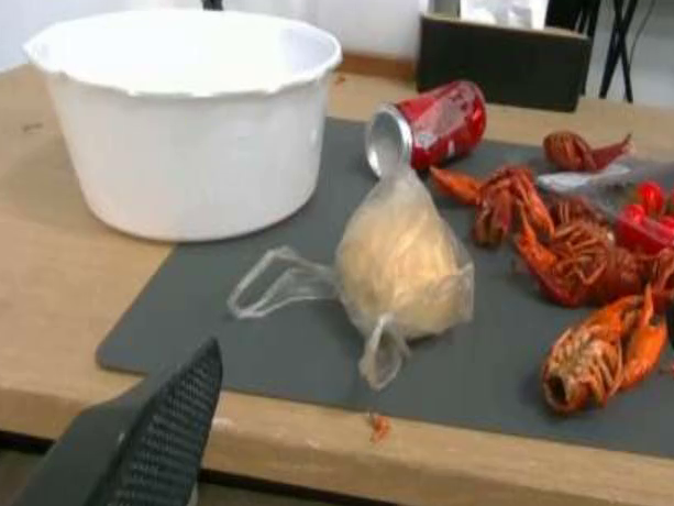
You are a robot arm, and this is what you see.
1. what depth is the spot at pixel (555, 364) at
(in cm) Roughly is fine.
27 cm or so.
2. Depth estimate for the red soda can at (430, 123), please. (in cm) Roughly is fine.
About 50 cm.
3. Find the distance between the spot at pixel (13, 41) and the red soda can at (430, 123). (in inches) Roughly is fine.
About 30 in apart.
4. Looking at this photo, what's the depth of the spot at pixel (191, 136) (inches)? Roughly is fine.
The depth is 14 in.
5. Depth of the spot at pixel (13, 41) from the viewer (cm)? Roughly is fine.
About 94 cm from the camera.
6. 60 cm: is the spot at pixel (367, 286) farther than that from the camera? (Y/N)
N
